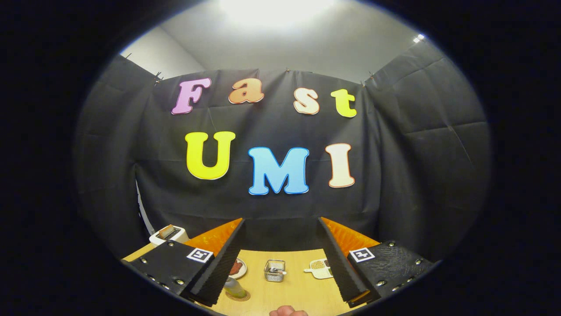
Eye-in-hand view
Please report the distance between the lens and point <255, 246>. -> 716 mm
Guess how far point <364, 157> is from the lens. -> 807 mm
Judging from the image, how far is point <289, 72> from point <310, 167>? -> 795 mm
